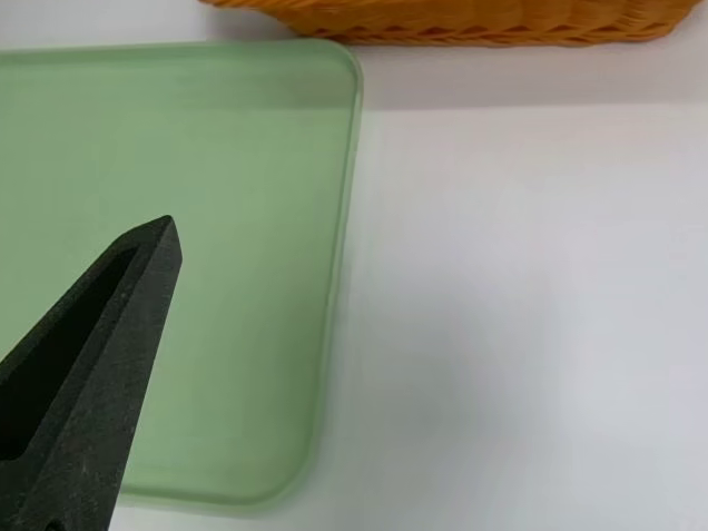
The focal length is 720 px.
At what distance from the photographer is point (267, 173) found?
0.418 m

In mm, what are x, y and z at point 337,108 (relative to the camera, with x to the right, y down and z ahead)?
(-9, -92, 425)

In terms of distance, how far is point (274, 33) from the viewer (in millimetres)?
459

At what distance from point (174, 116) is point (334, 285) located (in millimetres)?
158

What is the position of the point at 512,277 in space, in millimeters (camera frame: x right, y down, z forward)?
(81, 6, 363)

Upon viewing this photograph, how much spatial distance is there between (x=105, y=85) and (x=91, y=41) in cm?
4.2

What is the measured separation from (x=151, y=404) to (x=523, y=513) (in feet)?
0.634

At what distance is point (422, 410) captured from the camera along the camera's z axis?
347mm

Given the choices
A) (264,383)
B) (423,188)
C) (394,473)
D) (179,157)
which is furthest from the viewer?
(179,157)

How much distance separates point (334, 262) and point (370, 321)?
37 millimetres

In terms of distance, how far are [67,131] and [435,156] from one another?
234mm

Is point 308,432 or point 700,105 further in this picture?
point 700,105

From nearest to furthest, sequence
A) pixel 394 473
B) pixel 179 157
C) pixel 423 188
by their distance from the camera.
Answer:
1. pixel 394 473
2. pixel 423 188
3. pixel 179 157

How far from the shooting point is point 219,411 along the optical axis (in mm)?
368

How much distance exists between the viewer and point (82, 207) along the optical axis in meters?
0.435

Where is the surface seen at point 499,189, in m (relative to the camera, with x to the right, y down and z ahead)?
(0.078, -0.040, 0.384)

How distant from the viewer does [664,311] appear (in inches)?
13.39

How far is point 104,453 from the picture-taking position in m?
0.090

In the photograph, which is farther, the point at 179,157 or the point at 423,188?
the point at 179,157

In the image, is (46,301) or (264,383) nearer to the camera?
(264,383)

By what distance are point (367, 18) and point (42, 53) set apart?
226 mm

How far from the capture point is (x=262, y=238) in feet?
1.316

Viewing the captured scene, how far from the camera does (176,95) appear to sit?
1.489ft
